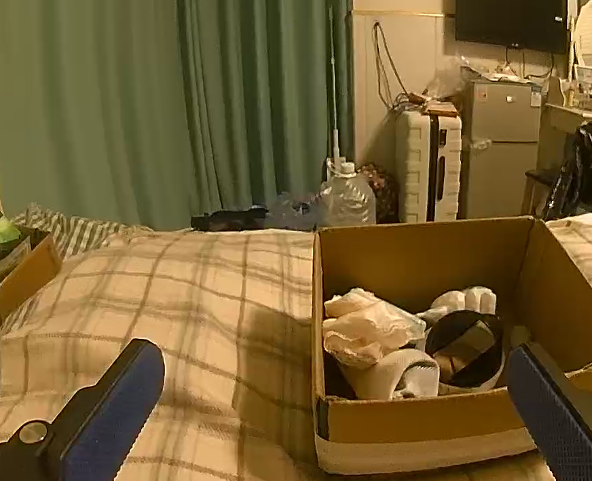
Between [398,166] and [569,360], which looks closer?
[569,360]

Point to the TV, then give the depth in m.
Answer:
(510, 9), 1.840 m

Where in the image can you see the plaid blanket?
(228,304)

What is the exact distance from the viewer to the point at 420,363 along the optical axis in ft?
0.897

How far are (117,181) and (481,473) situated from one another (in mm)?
1465

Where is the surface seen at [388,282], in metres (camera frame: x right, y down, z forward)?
(0.087, 0.040, 0.388)

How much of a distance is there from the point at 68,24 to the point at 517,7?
2.201 m

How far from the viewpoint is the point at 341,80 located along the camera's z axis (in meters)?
2.165

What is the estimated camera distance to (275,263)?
472 millimetres

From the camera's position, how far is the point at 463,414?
0.209 m

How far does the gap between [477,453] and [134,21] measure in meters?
1.826

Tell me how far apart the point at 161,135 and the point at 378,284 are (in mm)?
1742

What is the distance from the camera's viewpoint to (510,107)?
1771mm

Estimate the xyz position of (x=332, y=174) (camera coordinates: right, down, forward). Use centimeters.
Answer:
(15.9, -29.2, 182.1)

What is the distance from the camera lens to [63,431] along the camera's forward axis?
65 mm

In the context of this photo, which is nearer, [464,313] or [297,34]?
[464,313]

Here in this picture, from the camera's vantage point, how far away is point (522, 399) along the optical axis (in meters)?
0.088

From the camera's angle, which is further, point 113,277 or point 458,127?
point 458,127

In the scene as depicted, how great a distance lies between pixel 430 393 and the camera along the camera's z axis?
26.8cm

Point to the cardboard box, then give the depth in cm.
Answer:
[418,422], 21.6 cm
